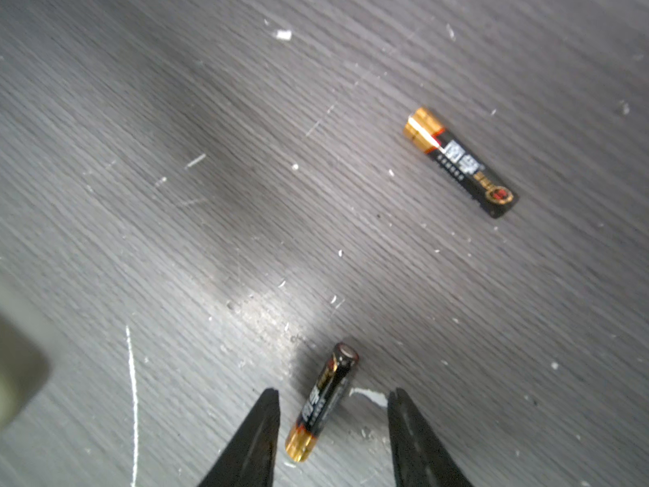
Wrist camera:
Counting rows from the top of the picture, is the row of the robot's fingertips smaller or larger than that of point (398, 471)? Smaller.
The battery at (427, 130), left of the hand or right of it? Right.
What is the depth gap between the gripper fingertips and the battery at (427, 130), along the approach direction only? 35 mm.
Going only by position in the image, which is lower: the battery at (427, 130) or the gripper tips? The gripper tips.
